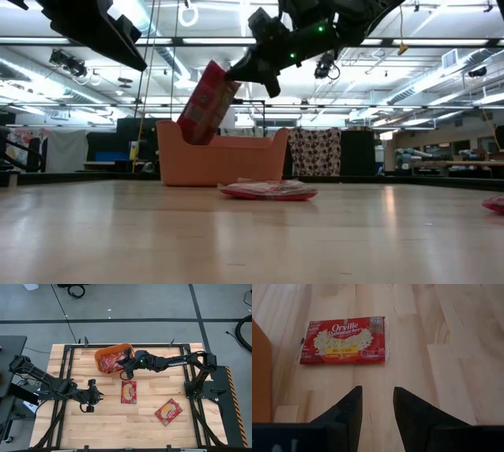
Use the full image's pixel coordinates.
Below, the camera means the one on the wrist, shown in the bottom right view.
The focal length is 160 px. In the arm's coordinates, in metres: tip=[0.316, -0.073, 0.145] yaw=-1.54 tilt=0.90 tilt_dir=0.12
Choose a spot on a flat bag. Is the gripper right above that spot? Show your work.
Flat bag: pixel (343, 341)
Where the gripper would land: (385, 430)
Offset right in the image ≈ -0.068 m
Offset up in the image ≈ 0.157 m
Image right, in the arm's axes = (cos(yaw), sin(yaw)) = (cos(-1.54), sin(-1.54)) = (0.031, -1.000)
Image up, in the arm's axes = (-sin(yaw), cos(yaw)) = (1.000, 0.031)
Move = offset right × image right + offset up × image up = -0.068 × (0.031, -1.000) + 0.157 × (1.000, 0.031) = (0.155, 0.073) m
Goal = tip + move = (0.316, -0.073) + (0.155, 0.073) = (0.471, 0.000) m
Distance to move = √(0.155² + 0.073²) = 0.171 m
Lined up (within 0.02 m)? 0.171 ≥ 0.02, so no
